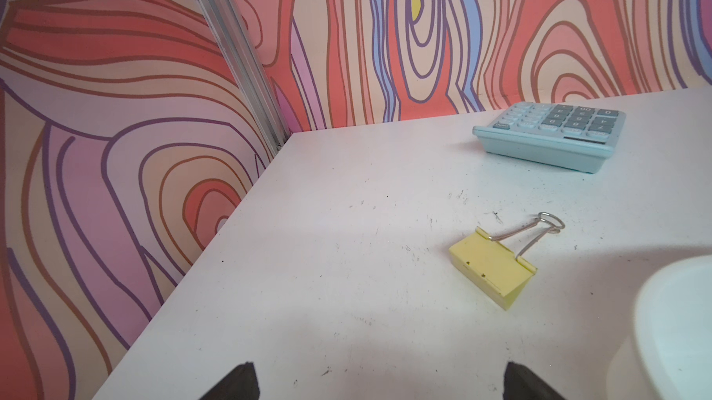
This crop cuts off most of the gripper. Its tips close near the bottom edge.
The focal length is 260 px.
1. Please say distance from gripper finger tip until the yellow binder clip seen at (498, 270).
approximately 12.0 cm
